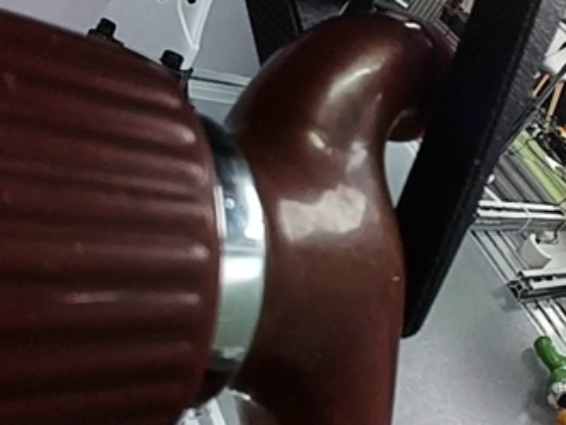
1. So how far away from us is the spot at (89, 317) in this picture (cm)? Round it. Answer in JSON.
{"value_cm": 4}
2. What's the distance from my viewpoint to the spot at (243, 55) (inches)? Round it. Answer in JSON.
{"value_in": 25}
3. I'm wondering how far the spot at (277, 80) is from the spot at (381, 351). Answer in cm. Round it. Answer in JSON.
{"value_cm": 3}
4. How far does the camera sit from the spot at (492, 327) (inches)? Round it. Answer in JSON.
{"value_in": 23}
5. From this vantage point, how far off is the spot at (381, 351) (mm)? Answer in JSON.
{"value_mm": 62}
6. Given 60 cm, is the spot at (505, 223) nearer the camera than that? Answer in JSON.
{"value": false}
